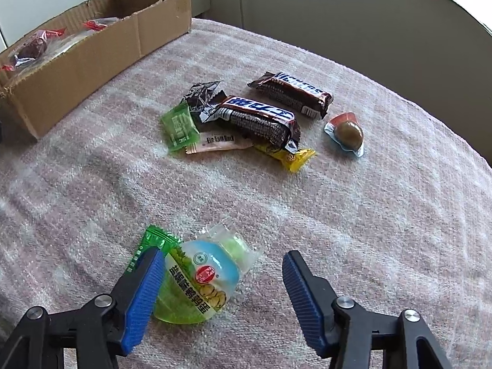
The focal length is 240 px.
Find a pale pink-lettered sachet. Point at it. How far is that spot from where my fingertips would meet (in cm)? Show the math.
Where the fingertips would meet: at (223, 258), depth: about 12.9 cm
Pale pink-lettered sachet: at (220, 143), depth: about 17.6 cm
Forward = object depth - fingertip depth = 17.6 - 12.9 = 4.7 cm
Right of the fingertips: about -0.2 cm
Down from the fingertips: about -7.1 cm
Straight-line distance = sqrt(forward^2 + right^2 + down^2) = sqrt(4.7^2 + (-0.2)^2 + (-7.1)^2) = 8.5 cm
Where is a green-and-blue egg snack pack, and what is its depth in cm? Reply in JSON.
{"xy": [204, 282], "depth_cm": 11.3}
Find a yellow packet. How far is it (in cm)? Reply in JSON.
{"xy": [289, 155], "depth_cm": 16.6}
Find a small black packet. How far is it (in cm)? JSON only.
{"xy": [200, 95], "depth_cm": 19.3}
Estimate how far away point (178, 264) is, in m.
0.120
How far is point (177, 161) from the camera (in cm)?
17.3
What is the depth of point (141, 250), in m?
0.134
